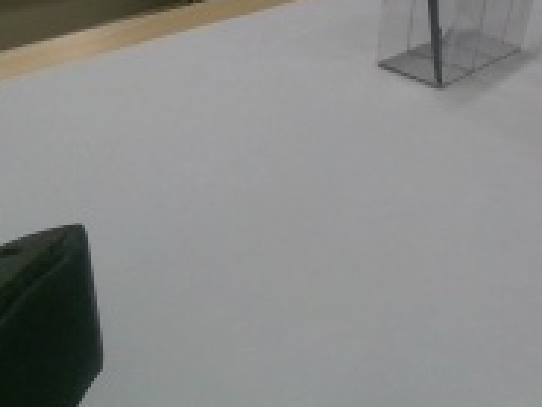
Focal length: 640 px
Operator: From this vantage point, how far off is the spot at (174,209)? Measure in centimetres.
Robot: 30.7 centimeters.
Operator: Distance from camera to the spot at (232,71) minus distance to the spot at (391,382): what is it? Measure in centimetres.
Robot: Roughly 23.0 centimeters.
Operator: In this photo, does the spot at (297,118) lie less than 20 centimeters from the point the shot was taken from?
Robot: Nope.
